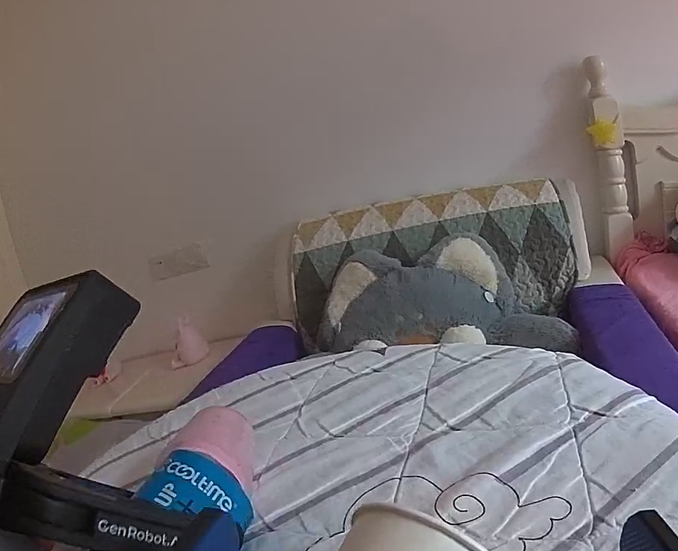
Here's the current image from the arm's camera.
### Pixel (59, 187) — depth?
about 158.8 cm

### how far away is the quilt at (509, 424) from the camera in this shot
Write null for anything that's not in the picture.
about 27.5 cm

